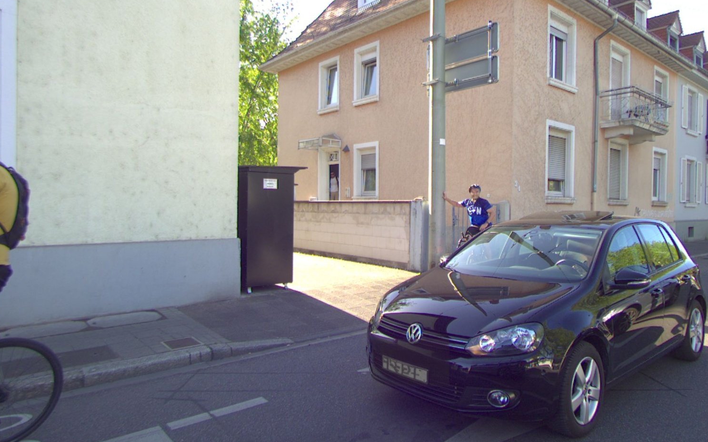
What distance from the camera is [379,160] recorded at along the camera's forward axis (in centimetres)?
1586

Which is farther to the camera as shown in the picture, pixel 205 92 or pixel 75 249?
pixel 205 92

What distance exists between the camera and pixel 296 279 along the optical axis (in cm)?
861

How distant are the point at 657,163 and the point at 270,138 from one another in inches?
832

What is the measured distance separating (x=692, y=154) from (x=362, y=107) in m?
16.0

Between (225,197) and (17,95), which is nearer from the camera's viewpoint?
(17,95)

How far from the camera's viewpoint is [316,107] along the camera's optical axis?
18623 mm

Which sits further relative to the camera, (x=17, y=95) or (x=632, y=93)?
(x=632, y=93)

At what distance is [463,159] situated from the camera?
43.6ft

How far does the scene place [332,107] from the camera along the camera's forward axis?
17720mm

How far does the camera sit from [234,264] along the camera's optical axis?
715cm

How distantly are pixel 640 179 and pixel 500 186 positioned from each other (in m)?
8.47

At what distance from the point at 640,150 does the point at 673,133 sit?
379 cm

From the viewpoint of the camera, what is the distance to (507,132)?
12.1m

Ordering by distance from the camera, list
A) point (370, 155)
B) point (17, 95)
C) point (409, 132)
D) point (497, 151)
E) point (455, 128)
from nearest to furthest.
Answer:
point (17, 95) < point (497, 151) < point (455, 128) < point (409, 132) < point (370, 155)

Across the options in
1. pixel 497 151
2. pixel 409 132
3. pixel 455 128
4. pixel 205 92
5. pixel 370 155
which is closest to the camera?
pixel 205 92

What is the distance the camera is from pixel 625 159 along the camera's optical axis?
55.6ft

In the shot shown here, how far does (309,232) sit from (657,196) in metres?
14.9

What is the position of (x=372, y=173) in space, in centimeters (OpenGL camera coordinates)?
(65, 164, -1693)

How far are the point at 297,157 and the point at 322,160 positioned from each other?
5.45 feet

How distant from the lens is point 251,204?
7423 mm

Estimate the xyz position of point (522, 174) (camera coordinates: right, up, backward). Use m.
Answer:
(4.39, 1.16, -12.32)

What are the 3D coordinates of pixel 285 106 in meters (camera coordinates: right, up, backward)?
(-2.97, 4.81, -20.43)
